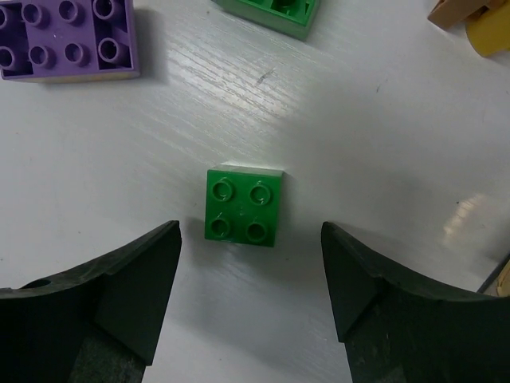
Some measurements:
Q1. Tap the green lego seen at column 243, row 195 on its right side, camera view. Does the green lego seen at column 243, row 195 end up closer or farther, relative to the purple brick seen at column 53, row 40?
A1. Closer.

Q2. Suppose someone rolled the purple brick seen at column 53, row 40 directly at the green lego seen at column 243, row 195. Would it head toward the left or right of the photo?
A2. Right.

